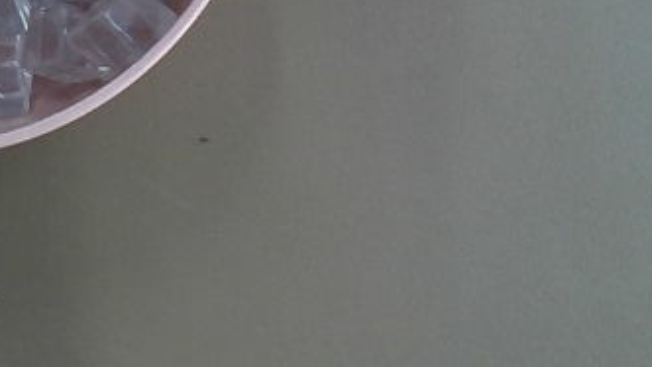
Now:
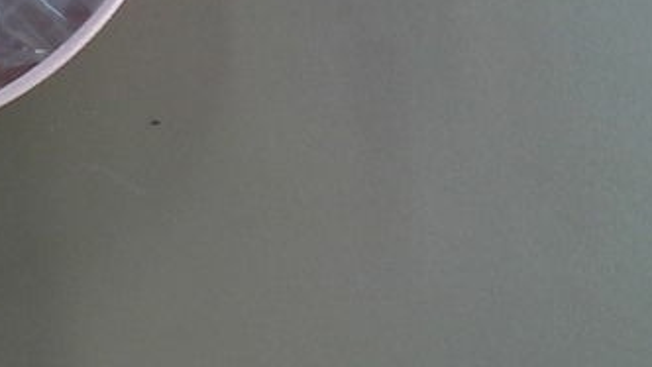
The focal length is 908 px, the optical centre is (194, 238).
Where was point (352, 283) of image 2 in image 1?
[391, 301]
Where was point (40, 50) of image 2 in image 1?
[103, 67]
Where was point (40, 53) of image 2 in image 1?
[103, 71]
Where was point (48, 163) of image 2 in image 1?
[99, 177]
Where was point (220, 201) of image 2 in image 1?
[265, 218]
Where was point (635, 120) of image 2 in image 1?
out of view
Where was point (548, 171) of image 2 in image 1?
[585, 198]
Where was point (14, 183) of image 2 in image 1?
[66, 195]
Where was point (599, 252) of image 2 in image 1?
[633, 278]
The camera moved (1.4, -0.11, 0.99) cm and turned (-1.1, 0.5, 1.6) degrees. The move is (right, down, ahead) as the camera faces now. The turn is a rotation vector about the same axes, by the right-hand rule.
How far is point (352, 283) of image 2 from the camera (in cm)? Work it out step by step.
Same point in image 1: (391, 301)
Lens distortion: small
With the camera's turn undone = (391, 301) rotated by (1.1, -0.5, -1.6) degrees = (384, 278)
Disparity in x = 384 - 352 = 32 px
Pixels from centre = 384 - 194 = 190 px
Depth = (focal length * move right - pixels from centre * move ahead) / disparity = (908 * 1.4 - 190 * 0.99) / 32 = (1271.2 - 188.1) / 32 = 1083.1 / 32 = 33.8 cm
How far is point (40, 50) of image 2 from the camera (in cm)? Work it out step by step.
Same point in image 1: (103, 67)
Lens distortion: small
With the camera's turn undone = (103, 67) rotated by (1.1, -0.5, -1.6) degrees = (90, 51)
Disparity in x = 90 - 40 = 50 px
Pixels from centre = 90 - 194 = -104 px
Depth = (focal length * move right - pixels from centre * move ahead) / disparity = (908 * 1.4 - (-104) * 0.99) / 50 = (1271.2 - (-102.96)) / 50 = 1374.16 / 50 = 27.5 cm
